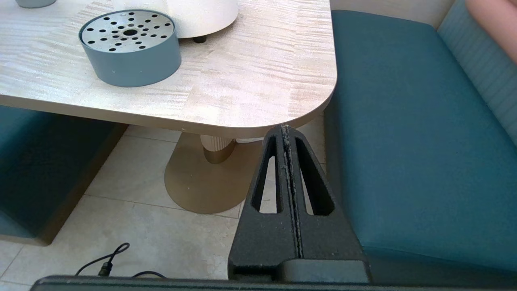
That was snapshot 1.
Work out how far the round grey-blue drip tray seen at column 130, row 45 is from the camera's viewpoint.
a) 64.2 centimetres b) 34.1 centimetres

b

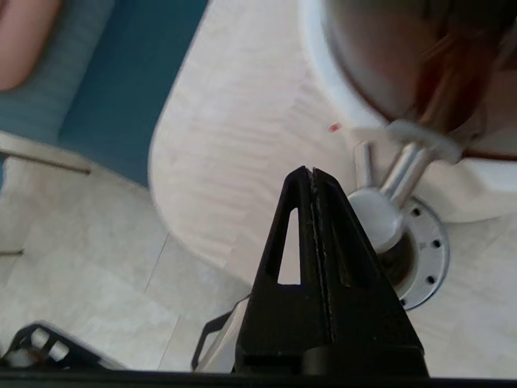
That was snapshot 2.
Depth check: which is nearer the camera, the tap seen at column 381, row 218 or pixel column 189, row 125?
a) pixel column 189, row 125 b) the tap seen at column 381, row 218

b

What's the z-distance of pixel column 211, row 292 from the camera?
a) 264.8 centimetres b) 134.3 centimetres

b

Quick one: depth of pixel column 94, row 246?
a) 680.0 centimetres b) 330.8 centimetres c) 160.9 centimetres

c

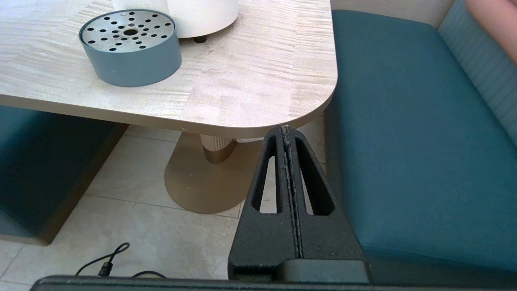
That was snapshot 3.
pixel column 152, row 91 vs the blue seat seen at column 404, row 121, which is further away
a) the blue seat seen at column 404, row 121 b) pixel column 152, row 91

a

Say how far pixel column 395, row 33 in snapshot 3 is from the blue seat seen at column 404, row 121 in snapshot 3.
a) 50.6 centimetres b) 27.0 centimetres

a

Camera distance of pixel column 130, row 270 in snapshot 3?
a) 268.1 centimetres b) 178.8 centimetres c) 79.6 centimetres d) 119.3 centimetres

c

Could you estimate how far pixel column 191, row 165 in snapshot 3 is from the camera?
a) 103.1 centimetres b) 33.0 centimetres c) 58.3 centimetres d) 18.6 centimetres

a

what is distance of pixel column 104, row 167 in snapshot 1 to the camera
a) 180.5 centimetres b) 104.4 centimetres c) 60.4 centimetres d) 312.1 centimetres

b

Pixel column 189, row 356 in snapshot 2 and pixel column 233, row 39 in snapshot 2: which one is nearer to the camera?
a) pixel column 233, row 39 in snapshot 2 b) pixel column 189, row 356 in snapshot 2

a

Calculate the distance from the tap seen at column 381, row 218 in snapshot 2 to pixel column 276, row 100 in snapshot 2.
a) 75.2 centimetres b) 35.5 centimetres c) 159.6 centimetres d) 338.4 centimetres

b

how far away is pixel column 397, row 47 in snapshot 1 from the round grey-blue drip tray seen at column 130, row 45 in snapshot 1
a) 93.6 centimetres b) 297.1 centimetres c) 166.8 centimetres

a

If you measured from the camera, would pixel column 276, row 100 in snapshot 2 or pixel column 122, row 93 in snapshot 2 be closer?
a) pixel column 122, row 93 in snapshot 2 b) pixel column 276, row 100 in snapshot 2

b

